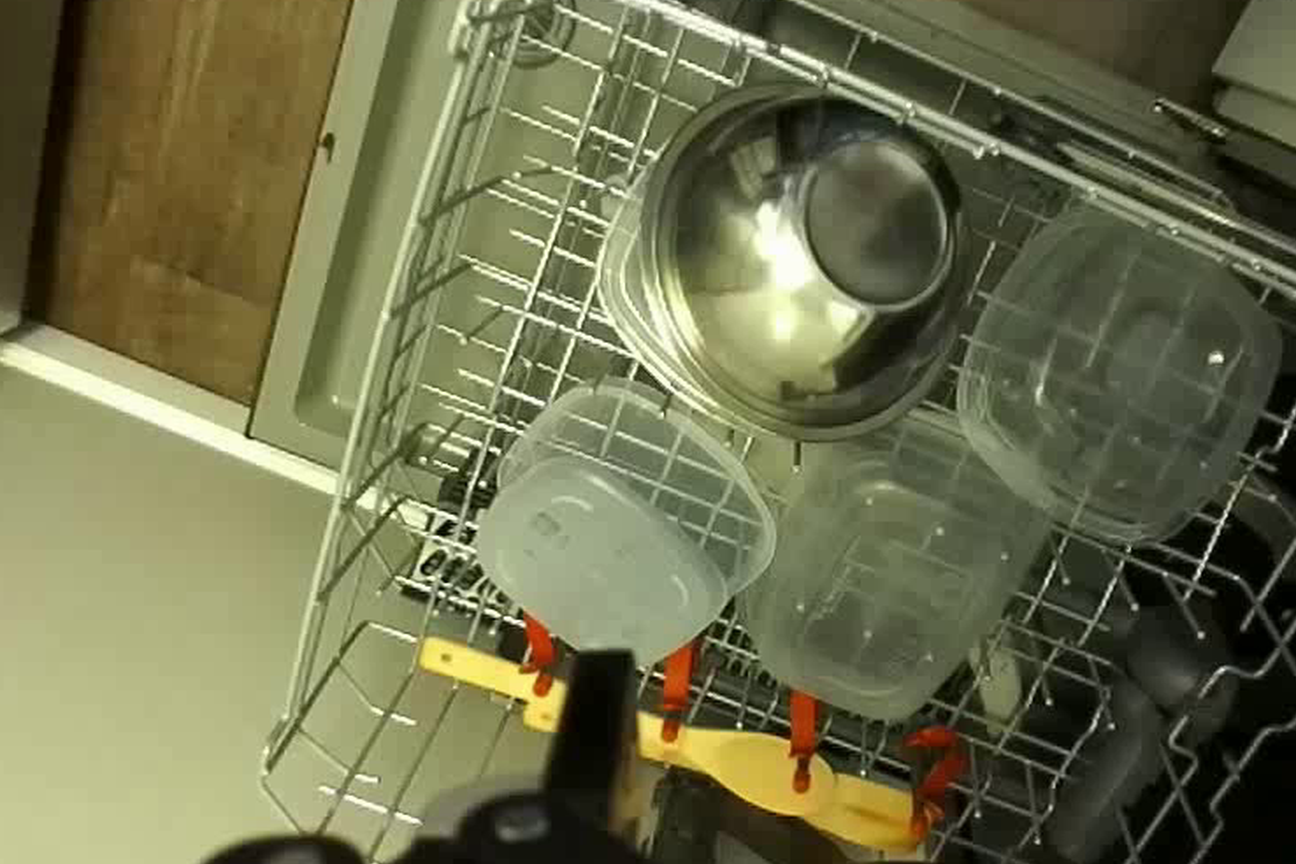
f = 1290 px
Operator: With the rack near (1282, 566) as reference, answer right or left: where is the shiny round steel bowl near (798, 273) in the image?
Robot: Left
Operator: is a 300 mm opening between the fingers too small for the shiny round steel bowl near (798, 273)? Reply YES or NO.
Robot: NO
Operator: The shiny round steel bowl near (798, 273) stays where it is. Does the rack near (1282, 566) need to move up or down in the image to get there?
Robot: Up
